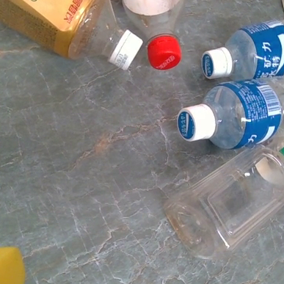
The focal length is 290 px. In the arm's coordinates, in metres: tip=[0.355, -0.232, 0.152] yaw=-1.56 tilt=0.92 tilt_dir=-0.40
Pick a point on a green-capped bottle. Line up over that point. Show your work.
Green-capped bottle: at (235, 198)
Where the gripper would land: (79, 264)
Error right in the picture ≈ 0.101 m
Error up in the picture ≈ 0.047 m
Picture right, in the arm's axes = (cos(yaw), sin(yaw)) = (cos(-1.56), sin(-1.56)) = (0.011, -1.000)
Picture up, in the arm's axes = (-sin(yaw), cos(yaw)) = (1.000, 0.011)
Move = error right × picture right + error up × picture up = 0.101 × (0.011, -1.000) + 0.047 × (1.000, 0.011) = (0.048, -0.100) m
Target = tip + move = (0.355, -0.232) + (0.048, -0.100) = (0.403, -0.332) m
Distance to move = √(0.048² + (-0.100)²) = 0.111 m
Lined up before moving (within 0.02 m)? 0.111 ≥ 0.02, so no
